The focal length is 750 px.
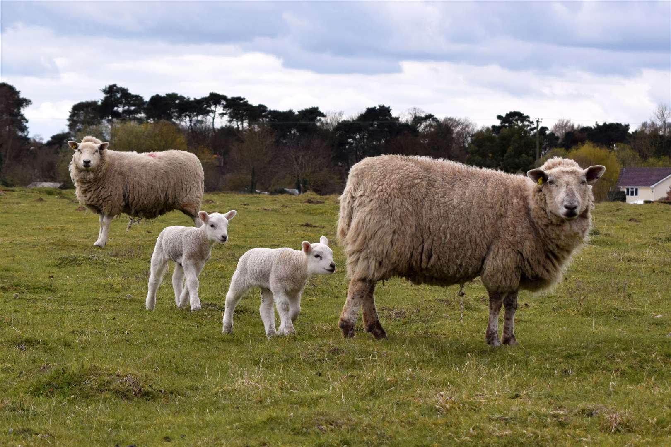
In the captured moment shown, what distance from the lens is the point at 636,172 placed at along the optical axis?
7475 cm

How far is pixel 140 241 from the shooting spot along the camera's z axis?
19422 millimetres

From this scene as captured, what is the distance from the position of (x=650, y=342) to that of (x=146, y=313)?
22.8 ft

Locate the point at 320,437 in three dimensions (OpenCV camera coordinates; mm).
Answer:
(-119, 1693, 5922)

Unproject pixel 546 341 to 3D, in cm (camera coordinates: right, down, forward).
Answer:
(264, 148, 937)

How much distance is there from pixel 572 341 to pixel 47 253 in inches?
481

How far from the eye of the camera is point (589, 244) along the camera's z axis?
2008cm

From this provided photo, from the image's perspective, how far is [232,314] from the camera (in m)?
9.99

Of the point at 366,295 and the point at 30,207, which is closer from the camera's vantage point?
the point at 366,295

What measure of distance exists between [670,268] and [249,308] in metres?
9.69

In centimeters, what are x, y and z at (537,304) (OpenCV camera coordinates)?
(349, 141, 1295)

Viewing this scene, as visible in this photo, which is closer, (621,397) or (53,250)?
(621,397)

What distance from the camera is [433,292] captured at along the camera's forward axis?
14.1m

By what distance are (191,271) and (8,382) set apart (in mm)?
4204

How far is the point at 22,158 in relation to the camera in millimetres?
67500

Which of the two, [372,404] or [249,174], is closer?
[372,404]

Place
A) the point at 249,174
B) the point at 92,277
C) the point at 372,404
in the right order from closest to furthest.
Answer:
1. the point at 372,404
2. the point at 92,277
3. the point at 249,174

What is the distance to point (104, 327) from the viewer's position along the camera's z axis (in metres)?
10.1

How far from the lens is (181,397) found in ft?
23.4

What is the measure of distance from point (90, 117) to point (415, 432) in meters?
73.7

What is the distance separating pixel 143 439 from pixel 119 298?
665 cm

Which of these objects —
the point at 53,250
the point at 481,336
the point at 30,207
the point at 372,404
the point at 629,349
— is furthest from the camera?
the point at 30,207

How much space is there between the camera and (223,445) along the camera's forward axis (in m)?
5.80
